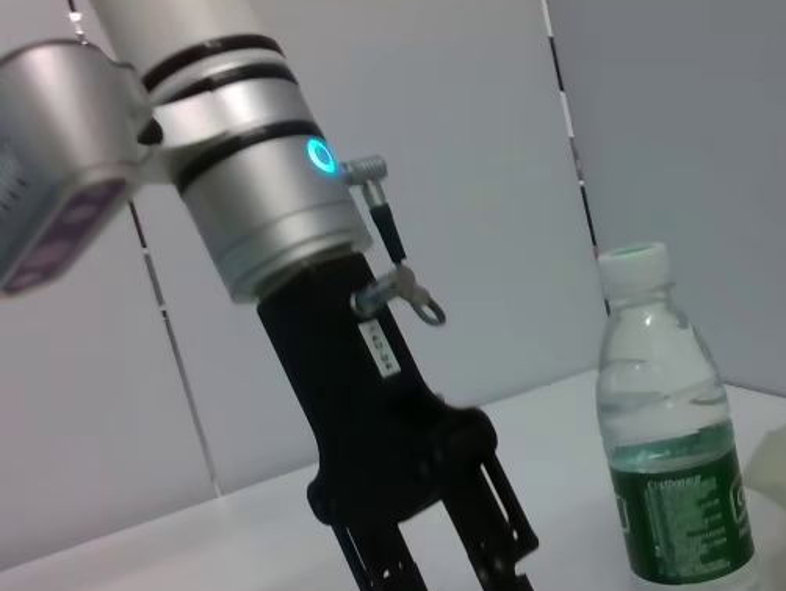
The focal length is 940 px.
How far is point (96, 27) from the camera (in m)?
0.757
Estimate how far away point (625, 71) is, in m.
0.809
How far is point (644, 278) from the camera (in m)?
0.413
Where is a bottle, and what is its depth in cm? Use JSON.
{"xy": [666, 427], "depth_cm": 41.5}
